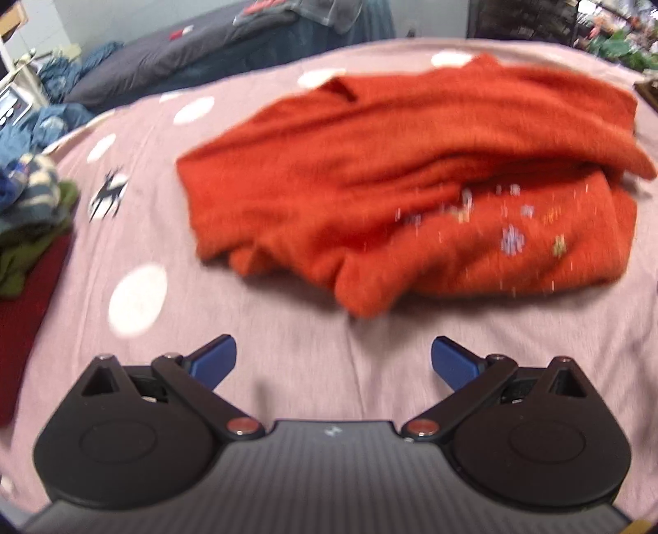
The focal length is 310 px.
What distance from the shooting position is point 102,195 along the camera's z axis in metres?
0.324

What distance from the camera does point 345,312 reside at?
18.7 centimetres

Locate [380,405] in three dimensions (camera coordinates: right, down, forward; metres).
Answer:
(0.027, 0.078, 0.153)

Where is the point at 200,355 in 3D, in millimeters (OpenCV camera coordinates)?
(-51, 36, 106)

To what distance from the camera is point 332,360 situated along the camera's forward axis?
173 mm

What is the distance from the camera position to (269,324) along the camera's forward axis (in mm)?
193

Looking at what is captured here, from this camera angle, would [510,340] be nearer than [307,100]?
Yes

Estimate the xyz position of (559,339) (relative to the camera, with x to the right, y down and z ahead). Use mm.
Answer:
(142, 47, 146)

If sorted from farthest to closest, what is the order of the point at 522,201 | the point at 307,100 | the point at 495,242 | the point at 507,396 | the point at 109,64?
1. the point at 109,64
2. the point at 307,100
3. the point at 522,201
4. the point at 495,242
5. the point at 507,396

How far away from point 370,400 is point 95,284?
0.287 metres

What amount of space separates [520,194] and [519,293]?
0.249 ft

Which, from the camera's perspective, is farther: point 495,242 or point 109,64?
point 109,64

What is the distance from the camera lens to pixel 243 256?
0.202m

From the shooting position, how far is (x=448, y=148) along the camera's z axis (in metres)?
0.192

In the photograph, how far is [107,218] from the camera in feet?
0.974

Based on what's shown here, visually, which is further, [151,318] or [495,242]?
[151,318]

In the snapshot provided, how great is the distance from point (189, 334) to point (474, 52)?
1.687 feet

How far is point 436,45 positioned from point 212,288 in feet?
1.512

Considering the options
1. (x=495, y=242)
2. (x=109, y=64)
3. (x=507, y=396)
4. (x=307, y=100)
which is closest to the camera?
(x=507, y=396)

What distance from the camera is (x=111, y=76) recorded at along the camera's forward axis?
81.7cm

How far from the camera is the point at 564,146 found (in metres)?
0.164

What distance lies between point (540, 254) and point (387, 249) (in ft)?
0.297

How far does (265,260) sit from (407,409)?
12.3 centimetres
